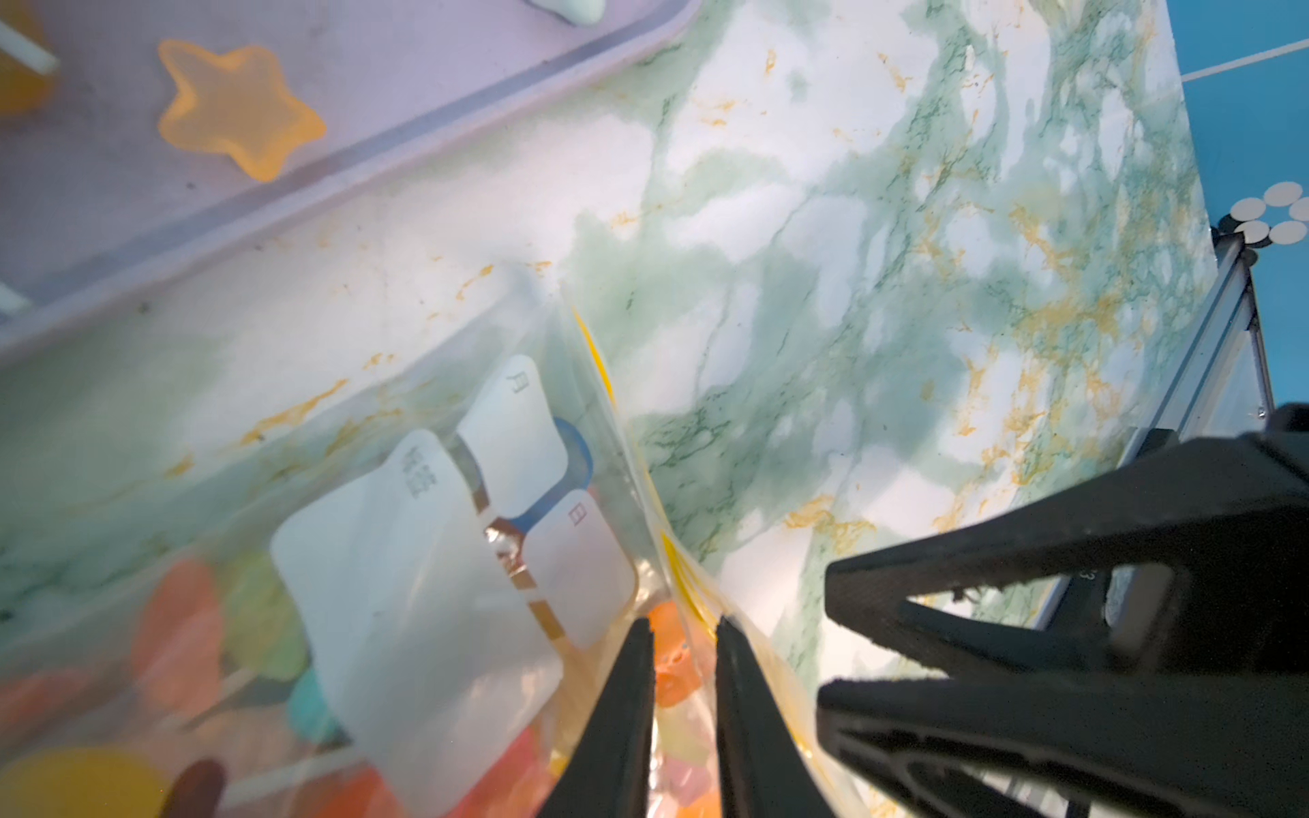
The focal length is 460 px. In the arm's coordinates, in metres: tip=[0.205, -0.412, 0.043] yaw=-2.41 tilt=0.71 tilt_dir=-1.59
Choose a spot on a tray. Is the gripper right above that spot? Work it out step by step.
Tray: at (388, 66)
Where the gripper would land: (676, 643)
Offset right in the picture ≈ -0.053 m
Offset up in the picture ≈ 0.110 m
Picture right, in the arm's axes = (cos(yaw), sin(yaw)) = (cos(-2.41), sin(-2.41)) = (-0.744, -0.668)
Picture up, in the arm's axes = (-sin(yaw), cos(yaw)) = (0.668, -0.744)
Move = offset right × picture right + offset up × picture up = -0.053 × (-0.744, -0.668) + 0.110 × (0.668, -0.744) = (0.113, -0.046) m
New position = tip + move = (0.205, -0.412) + (0.113, -0.046) = (0.318, -0.458) m
Length of the move = √(0.113² + (-0.046)²) = 0.122 m
Lined up (within 0.02 m)? 0.122 ≥ 0.02, so no
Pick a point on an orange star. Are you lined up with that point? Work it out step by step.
Orange star: at (238, 114)
Where the gripper would land: (676, 643)
Offset right in the picture ≈ -0.074 m
Offset up in the picture ≈ 0.094 m
Picture right, in the arm's axes = (cos(yaw), sin(yaw)) = (cos(-2.41), sin(-2.41)) = (-0.744, -0.668)
Picture up, in the arm's axes = (-sin(yaw), cos(yaw)) = (0.668, -0.744)
Move = offset right × picture right + offset up × picture up = -0.074 × (-0.744, -0.668) + 0.094 × (0.668, -0.744) = (0.118, -0.021) m
New position = tip + move = (0.205, -0.412) + (0.118, -0.021) = (0.323, -0.433) m
Length of the move = √(0.118² + (-0.021)²) = 0.120 m
Lined up (within 0.02 m)? 0.120 ≥ 0.02, so no
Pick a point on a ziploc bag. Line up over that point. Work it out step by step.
Ziploc bag: at (429, 649)
Where the gripper would land: (676, 643)
Offset right in the picture ≈ -0.045 m
Offset up in the picture ≈ 0.008 m
Picture right, in the arm's axes = (cos(yaw), sin(yaw)) = (cos(-2.41), sin(-2.41)) = (-0.744, -0.668)
Picture up, in the arm's axes = (-sin(yaw), cos(yaw)) = (0.668, -0.744)
Move = offset right × picture right + offset up × picture up = -0.045 × (-0.744, -0.668) + 0.008 × (0.668, -0.744) = (0.039, 0.024) m
New position = tip + move = (0.205, -0.412) + (0.039, 0.024) = (0.244, -0.388) m
Length of the move = √(0.039² + 0.024²) = 0.046 m
Lined up before moving (within 0.02 m)? 0.046 ≥ 0.02, so no
